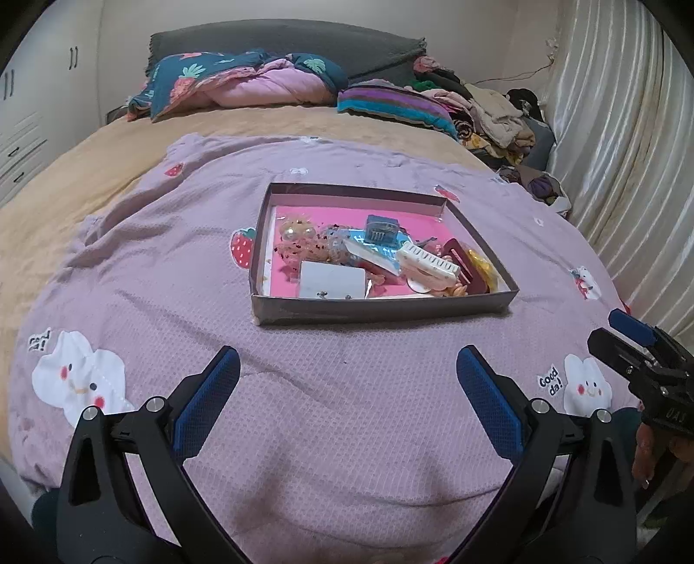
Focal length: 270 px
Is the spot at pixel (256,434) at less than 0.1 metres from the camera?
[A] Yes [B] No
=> B
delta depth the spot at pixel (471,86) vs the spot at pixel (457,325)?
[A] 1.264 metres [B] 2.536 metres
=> A
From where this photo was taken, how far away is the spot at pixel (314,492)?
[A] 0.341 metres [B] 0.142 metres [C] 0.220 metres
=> B
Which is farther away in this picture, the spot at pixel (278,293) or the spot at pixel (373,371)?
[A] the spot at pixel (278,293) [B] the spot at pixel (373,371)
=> A
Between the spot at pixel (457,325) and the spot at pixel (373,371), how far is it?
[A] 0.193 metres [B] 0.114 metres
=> B
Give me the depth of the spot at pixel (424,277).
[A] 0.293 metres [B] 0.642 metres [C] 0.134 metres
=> A
